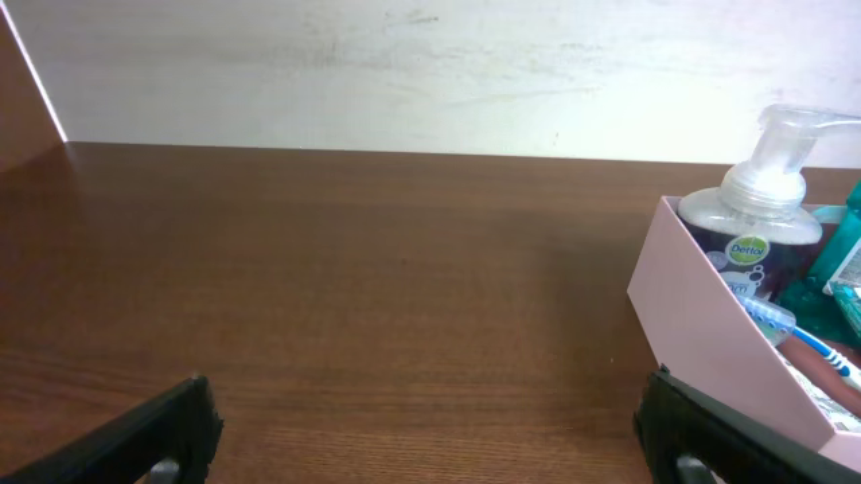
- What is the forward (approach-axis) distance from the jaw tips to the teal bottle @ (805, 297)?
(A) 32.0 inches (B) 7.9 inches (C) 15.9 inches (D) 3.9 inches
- (B) 7.9 inches
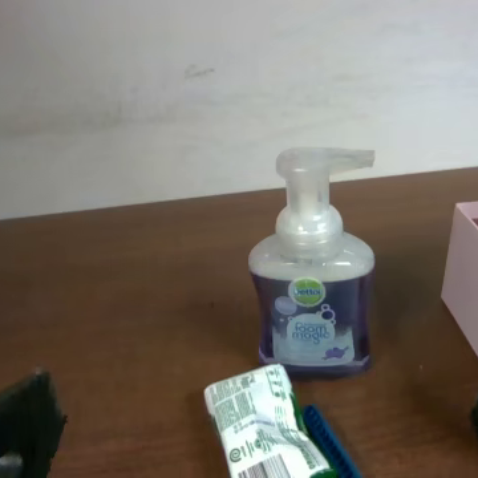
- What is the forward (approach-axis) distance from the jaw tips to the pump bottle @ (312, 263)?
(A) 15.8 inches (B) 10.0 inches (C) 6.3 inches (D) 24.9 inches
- (C) 6.3 inches
